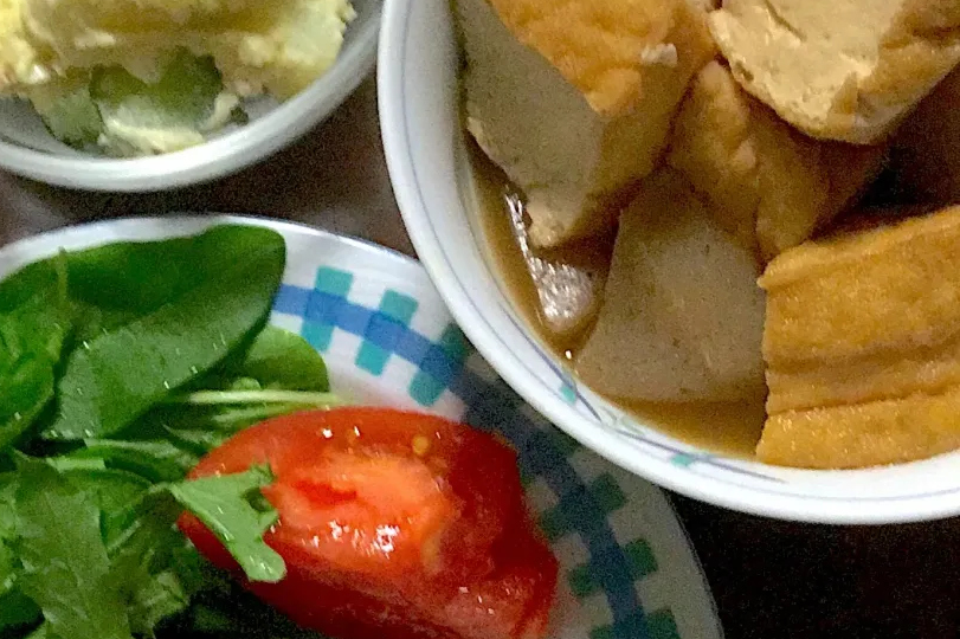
Okay, the fried tofu block @ <565, 70> versus the tomato wedge @ <393, 530>: which one's closer to the camera?
Comparing the fried tofu block @ <565, 70> with the tomato wedge @ <393, 530>, the nearer to the camera is the fried tofu block.
